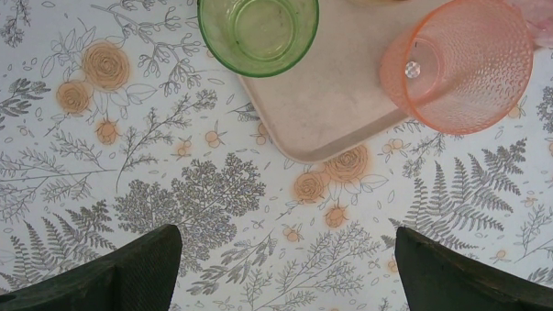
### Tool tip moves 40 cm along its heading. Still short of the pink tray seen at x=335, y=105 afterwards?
No

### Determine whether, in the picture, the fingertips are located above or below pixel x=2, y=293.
Above

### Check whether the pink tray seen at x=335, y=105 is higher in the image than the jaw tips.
Yes

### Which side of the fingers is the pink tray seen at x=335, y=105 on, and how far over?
Right: 0.041 m

